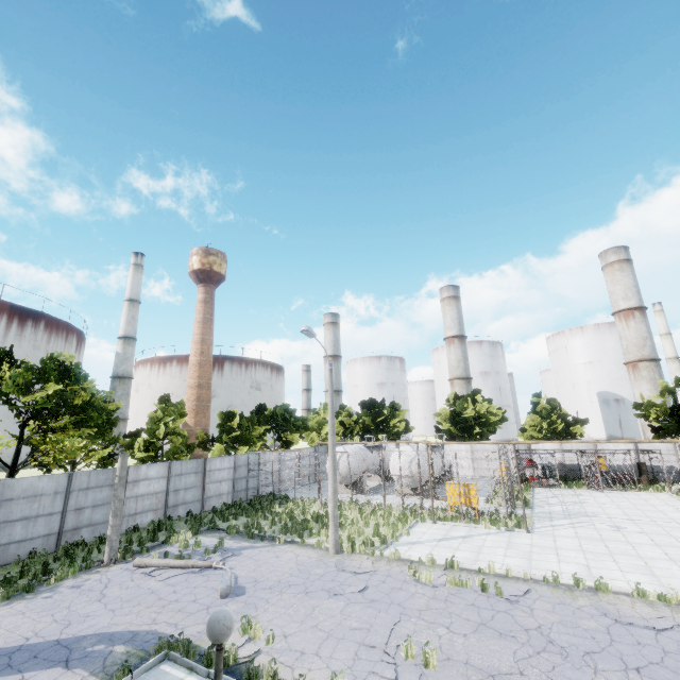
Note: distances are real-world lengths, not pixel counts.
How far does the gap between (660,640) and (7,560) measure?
24295 mm

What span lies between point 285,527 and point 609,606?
14087 millimetres

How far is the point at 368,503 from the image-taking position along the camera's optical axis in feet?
80.1

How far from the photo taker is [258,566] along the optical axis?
14305mm

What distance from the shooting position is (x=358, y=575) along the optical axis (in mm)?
13164

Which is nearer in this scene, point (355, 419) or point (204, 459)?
point (204, 459)

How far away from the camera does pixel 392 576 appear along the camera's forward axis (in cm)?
1298

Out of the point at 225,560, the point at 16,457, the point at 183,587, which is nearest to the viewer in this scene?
the point at 183,587

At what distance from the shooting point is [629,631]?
9117 mm

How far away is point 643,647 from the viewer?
333 inches

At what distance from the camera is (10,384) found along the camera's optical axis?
16.0 metres

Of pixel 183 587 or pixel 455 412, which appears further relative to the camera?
pixel 455 412

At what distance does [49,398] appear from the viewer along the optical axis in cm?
1758

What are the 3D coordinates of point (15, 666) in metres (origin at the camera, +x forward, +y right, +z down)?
(8.47, -8.09, 8.14)

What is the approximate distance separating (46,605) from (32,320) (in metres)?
77.5

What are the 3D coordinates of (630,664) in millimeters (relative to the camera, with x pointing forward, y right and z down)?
(7883, 6737, 7526)

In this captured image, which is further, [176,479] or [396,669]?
[176,479]

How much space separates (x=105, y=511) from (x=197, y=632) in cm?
1305

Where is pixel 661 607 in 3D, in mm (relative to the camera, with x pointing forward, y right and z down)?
(10258, 9697, 8062)

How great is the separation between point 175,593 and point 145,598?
0.97 metres

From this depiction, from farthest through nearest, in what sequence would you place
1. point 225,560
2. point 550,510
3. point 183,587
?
point 550,510 > point 225,560 > point 183,587

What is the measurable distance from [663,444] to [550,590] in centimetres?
2965

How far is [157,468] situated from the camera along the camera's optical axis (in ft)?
72.2
